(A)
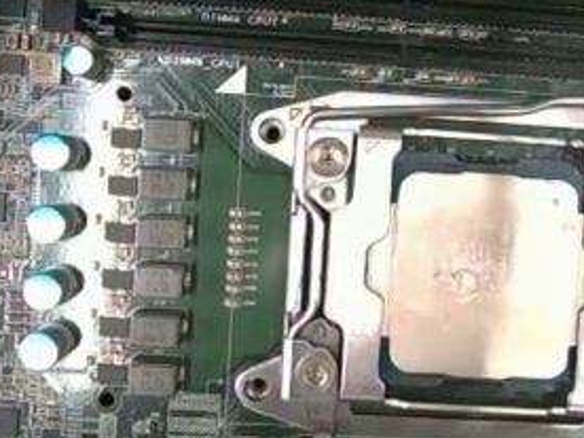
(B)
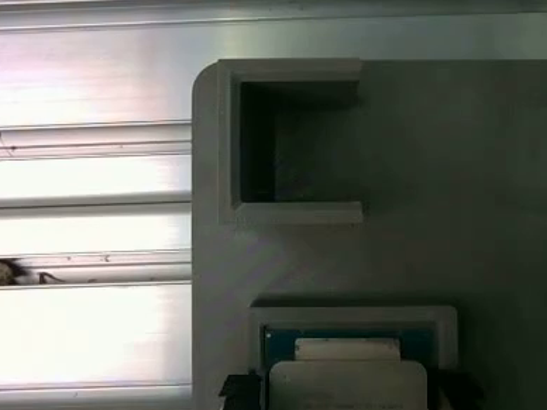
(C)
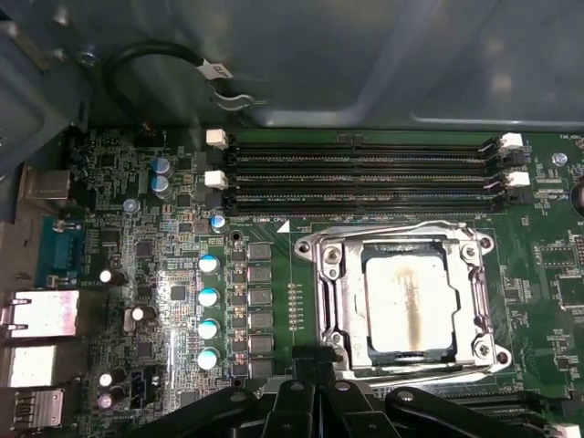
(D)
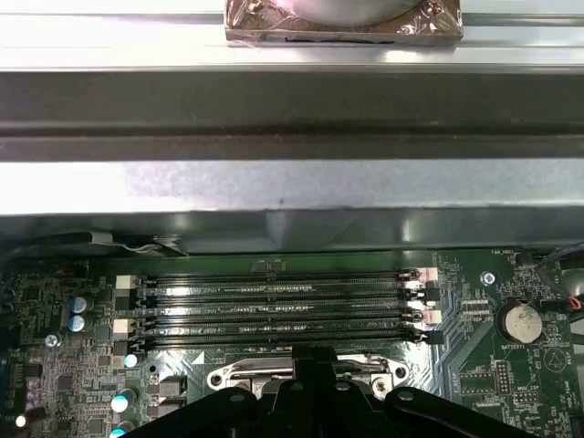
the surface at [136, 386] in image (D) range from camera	18 centimetres
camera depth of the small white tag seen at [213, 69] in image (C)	15 centimetres
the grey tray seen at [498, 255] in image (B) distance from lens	16 centimetres
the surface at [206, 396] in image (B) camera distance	17 centimetres
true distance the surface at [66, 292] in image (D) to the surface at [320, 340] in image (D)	14 centimetres
